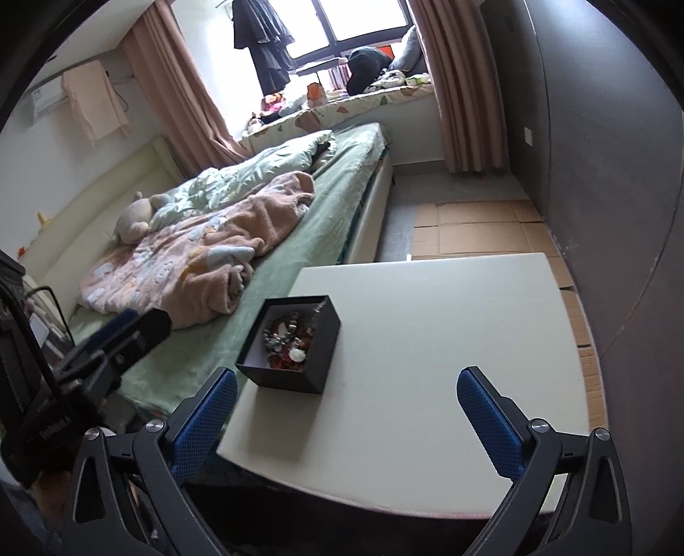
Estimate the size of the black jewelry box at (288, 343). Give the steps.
Physical size ≈ 13.0 cm
Edges: (277, 388), (300, 296)
Size in pixels = √((300 − 277)² + (388 − 296)²) = 95 px
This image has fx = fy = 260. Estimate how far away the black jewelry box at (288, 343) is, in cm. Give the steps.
Distance from the camera = focal length × physical size ÷ size in pixels = 260 × 13.0 ÷ 95 = 35.6 cm
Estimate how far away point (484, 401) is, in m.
0.08
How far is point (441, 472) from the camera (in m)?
0.20
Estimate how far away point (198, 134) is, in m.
1.63
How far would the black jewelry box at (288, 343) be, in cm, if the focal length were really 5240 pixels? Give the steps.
Distance from the camera = focal length × physical size ÷ size in pixels = 5240 × 13.0 ÷ 95 = 717.1 cm
